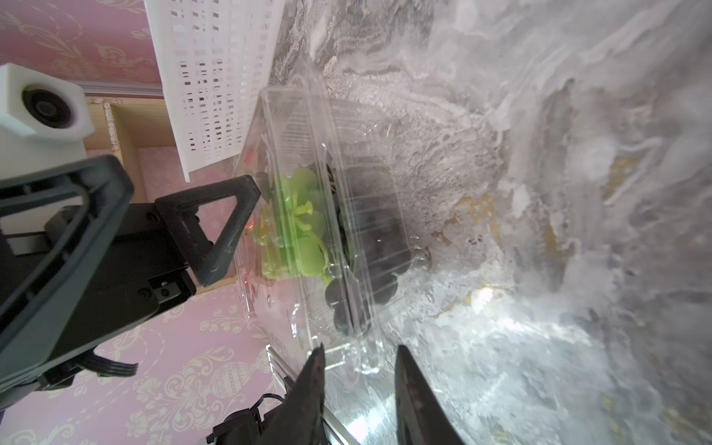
Prompt: Before grasping the white basket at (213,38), does the gripper need to go left? Reply YES or NO.
Response: YES

Prompt: Determine if the end effector, advanced 0.4 m along its pointing direction, would still be short of the white basket. Reply YES or NO.
Response: NO

